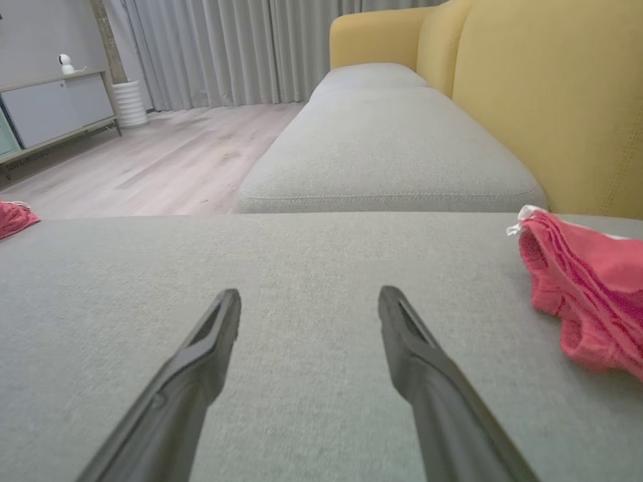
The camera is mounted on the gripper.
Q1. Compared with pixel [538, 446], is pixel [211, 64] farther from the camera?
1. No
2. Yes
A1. 2.

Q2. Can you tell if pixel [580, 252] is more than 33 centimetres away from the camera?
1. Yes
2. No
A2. 2.

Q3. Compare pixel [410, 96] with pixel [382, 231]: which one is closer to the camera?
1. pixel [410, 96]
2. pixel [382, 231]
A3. 2.

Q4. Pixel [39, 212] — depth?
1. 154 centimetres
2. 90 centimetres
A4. 1.

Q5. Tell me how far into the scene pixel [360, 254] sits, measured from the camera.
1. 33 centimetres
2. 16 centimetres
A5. 1.

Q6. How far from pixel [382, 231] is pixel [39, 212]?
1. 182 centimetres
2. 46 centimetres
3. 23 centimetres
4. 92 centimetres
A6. 1.

